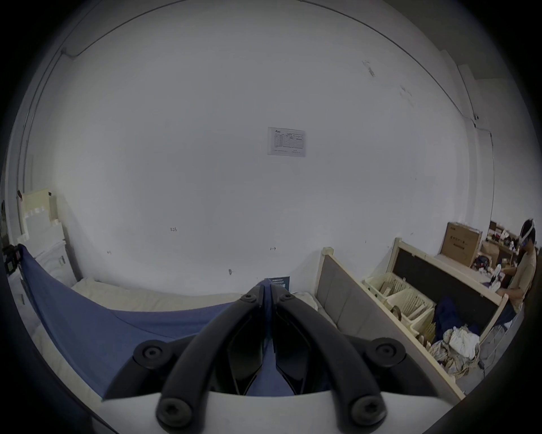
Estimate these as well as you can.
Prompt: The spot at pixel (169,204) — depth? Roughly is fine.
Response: 32in

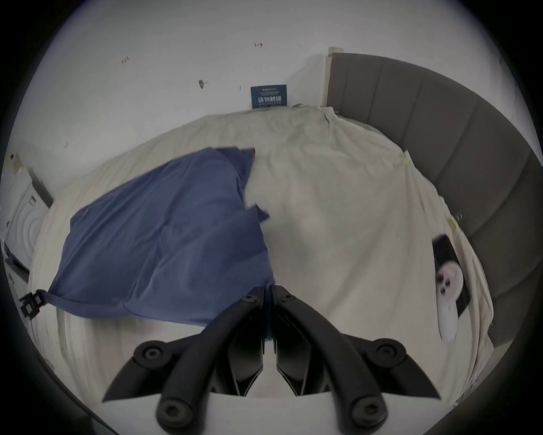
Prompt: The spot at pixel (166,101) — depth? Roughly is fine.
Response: 20in

